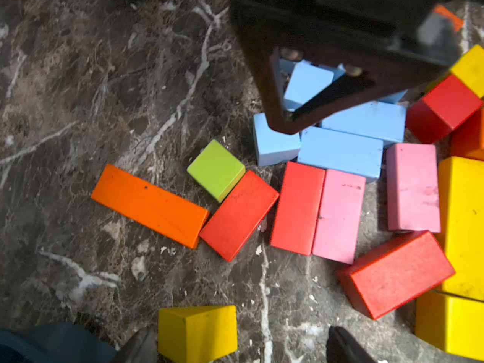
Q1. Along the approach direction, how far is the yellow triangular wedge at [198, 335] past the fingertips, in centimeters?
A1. about 4.7 centimeters

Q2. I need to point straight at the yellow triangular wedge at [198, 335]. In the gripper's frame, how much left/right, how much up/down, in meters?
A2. left: 0.025 meters; down: 0.064 meters

